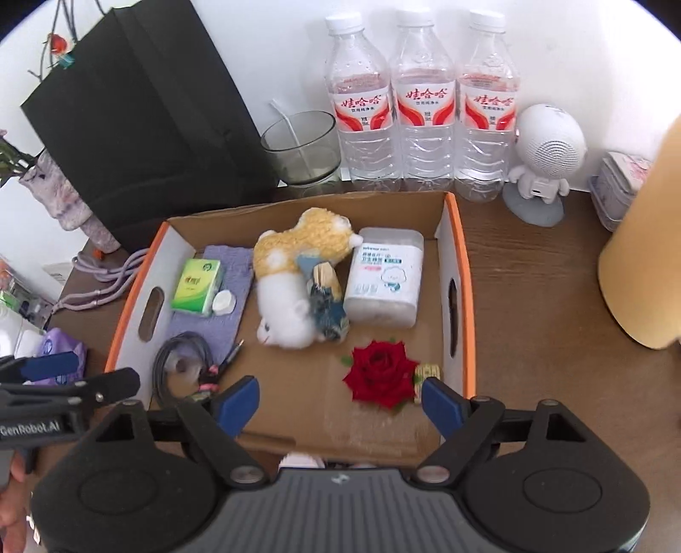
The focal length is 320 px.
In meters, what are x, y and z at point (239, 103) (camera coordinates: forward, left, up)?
(0.298, 0.118, 0.235)

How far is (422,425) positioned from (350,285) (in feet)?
0.433

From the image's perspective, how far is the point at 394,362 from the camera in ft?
0.782

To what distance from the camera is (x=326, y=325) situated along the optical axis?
25.5 centimetres

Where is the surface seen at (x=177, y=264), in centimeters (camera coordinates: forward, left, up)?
(35.1, 20.3, 5.1)

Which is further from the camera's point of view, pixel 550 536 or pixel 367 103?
pixel 367 103

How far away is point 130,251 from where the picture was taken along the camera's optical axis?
0.421m

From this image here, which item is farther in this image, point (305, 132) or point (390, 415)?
point (305, 132)

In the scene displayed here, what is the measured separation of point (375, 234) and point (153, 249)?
0.247 meters

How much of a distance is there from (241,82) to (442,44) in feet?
0.726

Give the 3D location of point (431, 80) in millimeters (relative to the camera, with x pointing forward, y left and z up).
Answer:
(219, -79, 200)

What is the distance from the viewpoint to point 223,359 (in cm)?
30.0

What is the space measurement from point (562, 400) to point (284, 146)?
0.381m

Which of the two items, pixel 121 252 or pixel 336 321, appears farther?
pixel 121 252

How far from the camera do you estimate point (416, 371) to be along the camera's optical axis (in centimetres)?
24.6

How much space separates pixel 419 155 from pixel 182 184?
25.2 cm

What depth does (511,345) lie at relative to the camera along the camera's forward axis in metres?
0.255

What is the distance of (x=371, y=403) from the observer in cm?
25.7

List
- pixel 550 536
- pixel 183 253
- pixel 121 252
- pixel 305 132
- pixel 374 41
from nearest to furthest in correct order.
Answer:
1. pixel 550 536
2. pixel 374 41
3. pixel 305 132
4. pixel 183 253
5. pixel 121 252

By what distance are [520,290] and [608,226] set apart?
17.1 centimetres

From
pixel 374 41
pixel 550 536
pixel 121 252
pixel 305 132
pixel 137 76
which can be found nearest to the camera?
pixel 550 536

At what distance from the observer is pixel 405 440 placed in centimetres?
23.6

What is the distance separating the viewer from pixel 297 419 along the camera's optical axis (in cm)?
26.3
